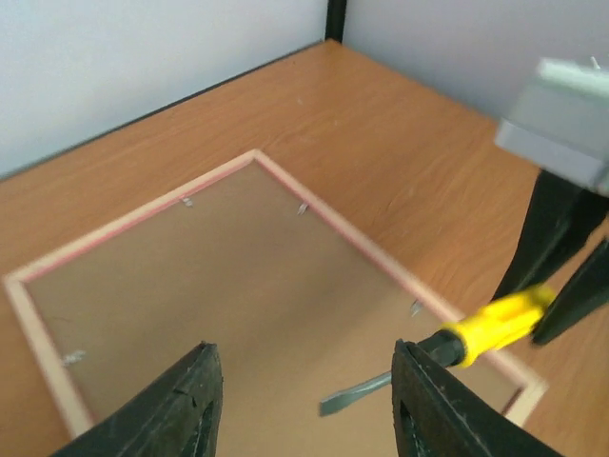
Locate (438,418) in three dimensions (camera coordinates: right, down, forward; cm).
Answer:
(2.4, 3.3, 6.4)

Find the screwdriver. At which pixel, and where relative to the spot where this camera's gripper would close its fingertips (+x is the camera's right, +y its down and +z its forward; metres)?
[495,320], offset (0.084, 0.005, 0.068)

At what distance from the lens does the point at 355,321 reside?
1.262 ft

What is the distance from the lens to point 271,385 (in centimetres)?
34.5

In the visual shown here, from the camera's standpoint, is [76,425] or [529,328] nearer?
[529,328]

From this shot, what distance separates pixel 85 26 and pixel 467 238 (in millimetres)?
567

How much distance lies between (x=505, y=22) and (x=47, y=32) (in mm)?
651

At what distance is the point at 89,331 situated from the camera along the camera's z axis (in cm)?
37.0

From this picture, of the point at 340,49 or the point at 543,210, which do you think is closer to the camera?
the point at 543,210

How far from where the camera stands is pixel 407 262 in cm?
43.6

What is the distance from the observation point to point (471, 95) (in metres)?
0.668

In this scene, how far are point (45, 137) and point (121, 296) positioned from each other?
307mm

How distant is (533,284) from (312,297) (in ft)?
0.789

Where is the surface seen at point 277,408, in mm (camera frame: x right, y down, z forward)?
(-22, 161, 332)

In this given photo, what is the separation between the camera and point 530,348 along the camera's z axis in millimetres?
376

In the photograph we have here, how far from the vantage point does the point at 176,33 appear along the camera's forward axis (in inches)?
22.90

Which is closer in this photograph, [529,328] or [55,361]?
[529,328]

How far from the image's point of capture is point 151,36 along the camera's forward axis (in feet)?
1.824
